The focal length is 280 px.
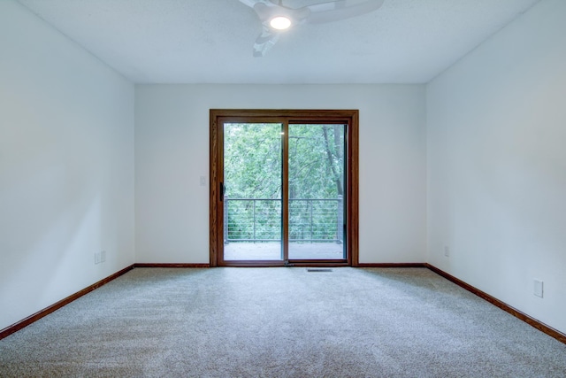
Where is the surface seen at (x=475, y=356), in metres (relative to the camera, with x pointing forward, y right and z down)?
(1.66, 1.15, 1.00)

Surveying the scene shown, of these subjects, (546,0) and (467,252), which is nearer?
(546,0)

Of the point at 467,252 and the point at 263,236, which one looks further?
the point at 263,236

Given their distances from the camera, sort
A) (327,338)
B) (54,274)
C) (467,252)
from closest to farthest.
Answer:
(327,338) → (54,274) → (467,252)

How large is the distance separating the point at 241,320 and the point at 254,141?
221 centimetres

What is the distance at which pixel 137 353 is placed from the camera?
5.54ft

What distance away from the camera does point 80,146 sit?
2.60 m

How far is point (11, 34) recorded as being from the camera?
192 centimetres

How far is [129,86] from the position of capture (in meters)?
3.39

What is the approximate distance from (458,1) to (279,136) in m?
2.18

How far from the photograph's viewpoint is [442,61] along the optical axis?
288 centimetres

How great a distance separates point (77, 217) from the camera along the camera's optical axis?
2.54 meters

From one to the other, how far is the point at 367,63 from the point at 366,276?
2.33 meters

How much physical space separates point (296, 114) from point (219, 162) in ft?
3.76

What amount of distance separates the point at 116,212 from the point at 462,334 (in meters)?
3.44

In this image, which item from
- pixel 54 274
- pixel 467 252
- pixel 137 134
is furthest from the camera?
pixel 137 134

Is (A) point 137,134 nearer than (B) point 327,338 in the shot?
No

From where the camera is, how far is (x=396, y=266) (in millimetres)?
3520

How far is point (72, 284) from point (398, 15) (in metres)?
3.51

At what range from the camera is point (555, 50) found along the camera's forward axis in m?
1.86

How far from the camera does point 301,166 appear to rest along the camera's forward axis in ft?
11.9

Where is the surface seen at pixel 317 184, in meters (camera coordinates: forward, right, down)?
(3.67, 0.45, -0.06)

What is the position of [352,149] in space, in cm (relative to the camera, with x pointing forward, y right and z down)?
(353, 88, -51)
